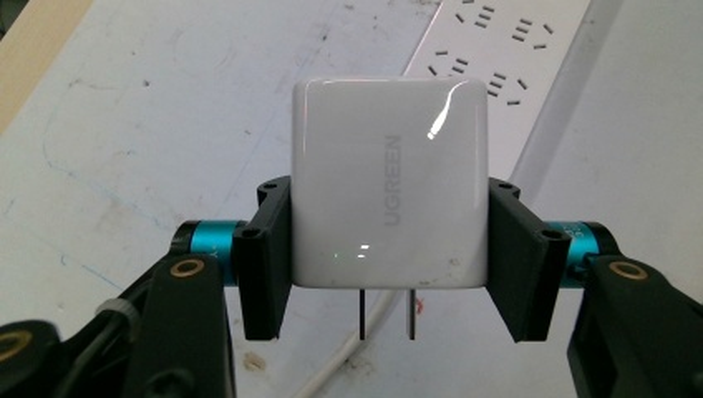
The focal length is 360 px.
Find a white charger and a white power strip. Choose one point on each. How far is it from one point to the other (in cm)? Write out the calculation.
White charger: pixel (388, 178), depth ≈ 7.4 cm
White power strip: pixel (494, 40), depth ≈ 22.9 cm
Difference in the image plane ≈ 12.9 cm
Depth difference = 22.9 − 7.4 = 15.5 cm
Straight-line distance = √(difference in the image plane² + depth difference²) = √(12.9² + 15.5²) = 20.2 cm
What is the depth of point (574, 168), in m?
0.235
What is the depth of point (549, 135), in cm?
24.1
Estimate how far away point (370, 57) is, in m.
0.270
